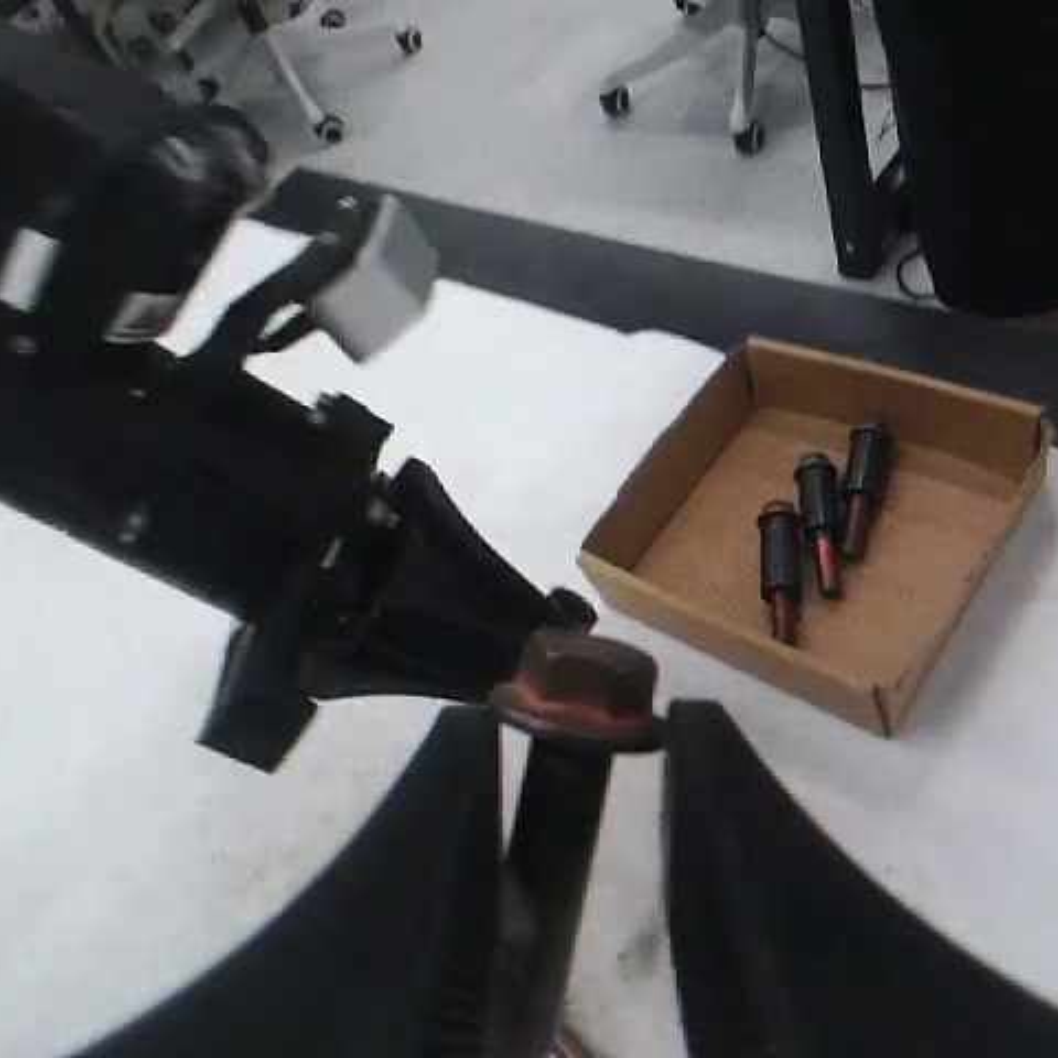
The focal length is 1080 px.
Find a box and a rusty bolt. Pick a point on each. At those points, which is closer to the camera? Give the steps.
Box: at (673, 549), depth ~ 52.7 cm
Rusty bolt: at (578, 688), depth ~ 11.7 cm
Compare the depths: 11.7 < 52.7
Answer: rusty bolt
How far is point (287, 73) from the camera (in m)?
2.55
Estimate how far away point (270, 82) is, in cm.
271.1
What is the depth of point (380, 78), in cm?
259.3
